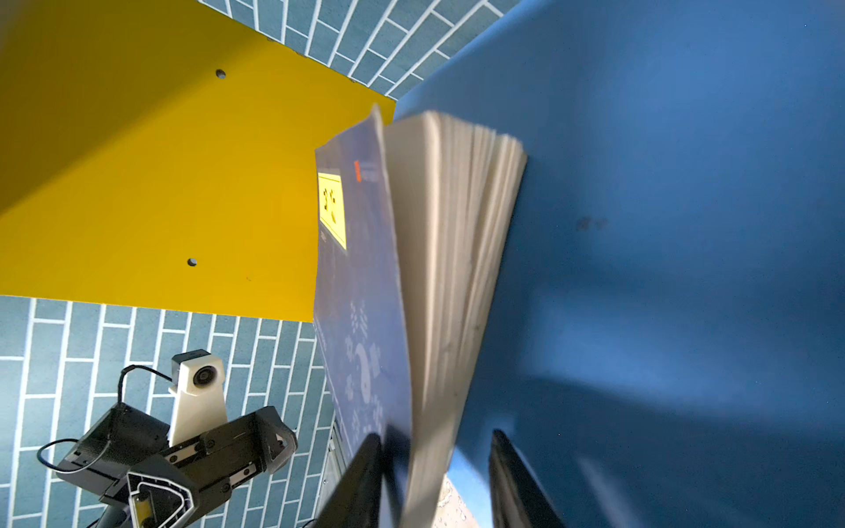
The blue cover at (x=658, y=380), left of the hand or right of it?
Right
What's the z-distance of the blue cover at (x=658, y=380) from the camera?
Approximately 71 mm
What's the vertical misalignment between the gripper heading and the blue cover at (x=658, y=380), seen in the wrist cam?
35 mm up
